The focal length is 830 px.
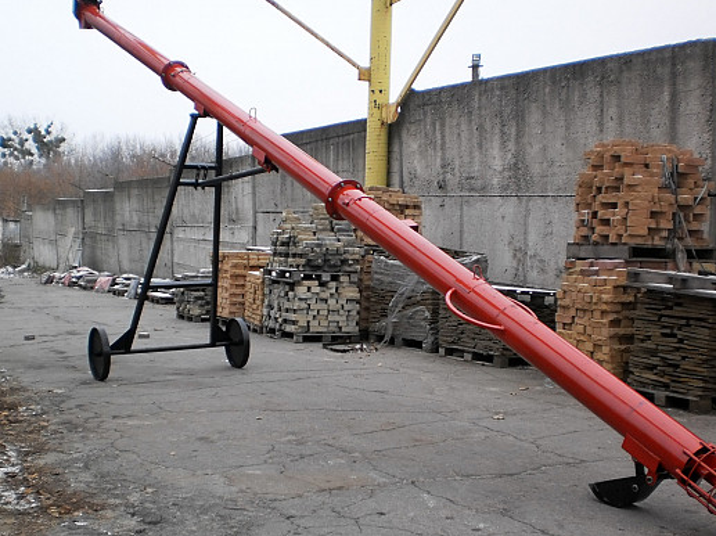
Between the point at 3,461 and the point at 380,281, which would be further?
the point at 380,281

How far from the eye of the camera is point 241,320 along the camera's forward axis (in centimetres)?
1126

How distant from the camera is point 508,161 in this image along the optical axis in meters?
15.1

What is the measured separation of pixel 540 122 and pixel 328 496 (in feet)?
33.6

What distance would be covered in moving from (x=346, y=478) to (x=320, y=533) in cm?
119

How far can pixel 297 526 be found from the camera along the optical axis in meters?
4.99

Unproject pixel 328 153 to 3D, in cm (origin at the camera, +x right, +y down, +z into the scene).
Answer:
(-75, -296, 2137)

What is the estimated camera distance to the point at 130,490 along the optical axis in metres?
5.69

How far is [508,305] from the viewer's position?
5.80 meters

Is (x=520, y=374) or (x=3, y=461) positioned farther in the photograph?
(x=520, y=374)

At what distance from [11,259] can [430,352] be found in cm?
3969

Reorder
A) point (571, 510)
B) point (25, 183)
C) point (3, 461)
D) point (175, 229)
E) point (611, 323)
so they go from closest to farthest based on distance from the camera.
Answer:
point (571, 510) < point (3, 461) < point (611, 323) < point (175, 229) < point (25, 183)

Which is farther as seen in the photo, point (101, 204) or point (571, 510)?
point (101, 204)

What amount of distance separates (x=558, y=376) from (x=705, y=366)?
4010 millimetres

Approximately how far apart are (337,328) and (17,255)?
128ft

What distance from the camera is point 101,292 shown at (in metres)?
27.7

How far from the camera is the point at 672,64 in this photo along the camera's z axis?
12051 millimetres

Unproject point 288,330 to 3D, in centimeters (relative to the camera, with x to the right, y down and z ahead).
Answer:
(-121, 109, 1443)

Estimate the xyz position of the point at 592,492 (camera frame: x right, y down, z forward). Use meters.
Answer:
(1.65, 1.58, 5.77)

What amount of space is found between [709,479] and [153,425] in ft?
16.3

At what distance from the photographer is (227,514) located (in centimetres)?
521

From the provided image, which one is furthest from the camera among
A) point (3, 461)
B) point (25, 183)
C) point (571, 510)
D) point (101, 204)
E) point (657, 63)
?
point (25, 183)

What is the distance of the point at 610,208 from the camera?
399 inches
